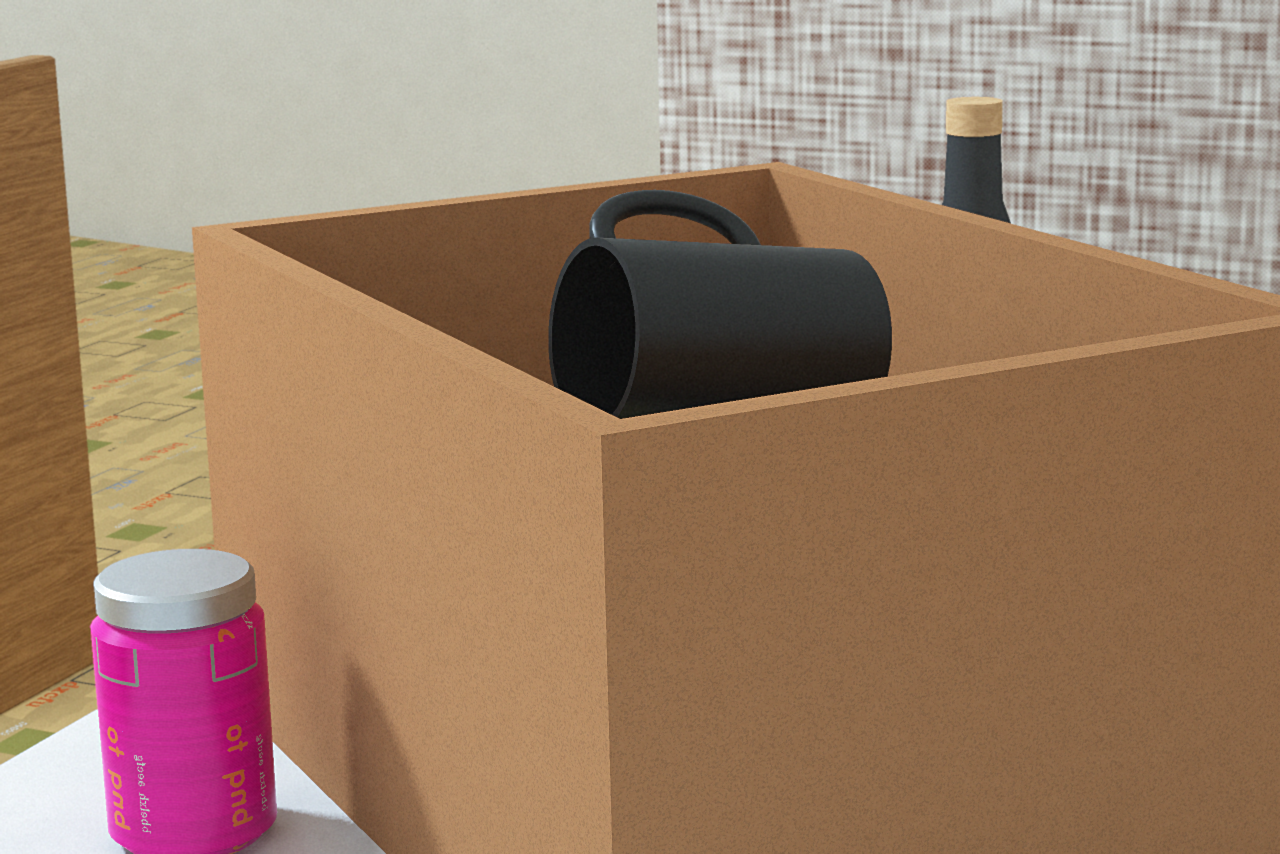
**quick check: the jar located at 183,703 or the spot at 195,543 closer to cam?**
jar located at 183,703

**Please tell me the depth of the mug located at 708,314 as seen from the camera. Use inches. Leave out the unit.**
36.7

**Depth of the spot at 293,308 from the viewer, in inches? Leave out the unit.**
39.5

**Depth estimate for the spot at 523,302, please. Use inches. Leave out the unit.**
46.4

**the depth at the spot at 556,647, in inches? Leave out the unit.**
32.2

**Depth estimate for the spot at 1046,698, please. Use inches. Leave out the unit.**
34.3

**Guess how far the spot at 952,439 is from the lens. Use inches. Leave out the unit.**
32.6

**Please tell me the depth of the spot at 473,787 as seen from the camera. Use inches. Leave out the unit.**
35.5

